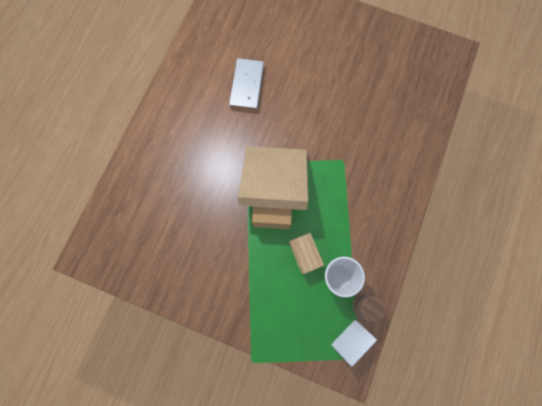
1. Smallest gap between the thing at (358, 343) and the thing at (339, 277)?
around 0.074 metres
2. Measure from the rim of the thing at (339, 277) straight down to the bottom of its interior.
around 0.070 metres
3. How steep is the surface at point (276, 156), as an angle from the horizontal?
around 33 deg
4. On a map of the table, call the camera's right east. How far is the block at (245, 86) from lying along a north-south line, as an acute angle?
around 6 deg
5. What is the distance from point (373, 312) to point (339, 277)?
around 0.119 metres
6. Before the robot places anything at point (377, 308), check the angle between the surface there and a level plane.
around 0 deg
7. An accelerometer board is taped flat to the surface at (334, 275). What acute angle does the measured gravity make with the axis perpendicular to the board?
around 0 deg
